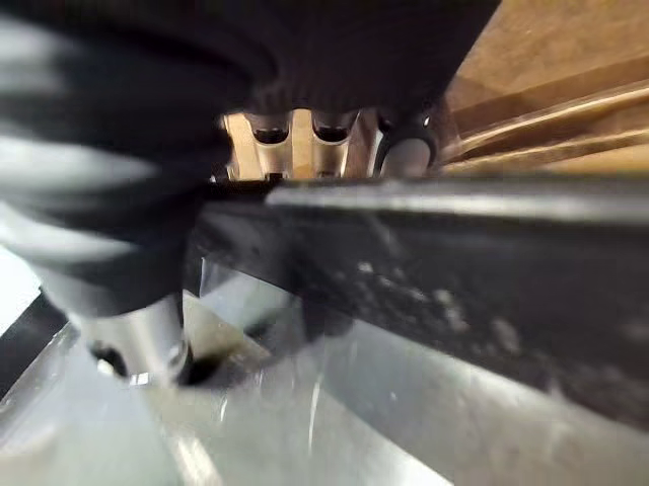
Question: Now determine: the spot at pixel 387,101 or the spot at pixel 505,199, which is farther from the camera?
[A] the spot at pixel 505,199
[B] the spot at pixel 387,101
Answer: B

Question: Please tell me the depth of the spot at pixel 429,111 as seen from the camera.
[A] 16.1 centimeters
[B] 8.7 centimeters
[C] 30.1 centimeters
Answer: B

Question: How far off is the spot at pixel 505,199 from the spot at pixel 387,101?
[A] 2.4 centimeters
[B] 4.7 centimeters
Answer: B

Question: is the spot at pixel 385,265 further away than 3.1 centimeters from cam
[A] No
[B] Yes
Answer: B

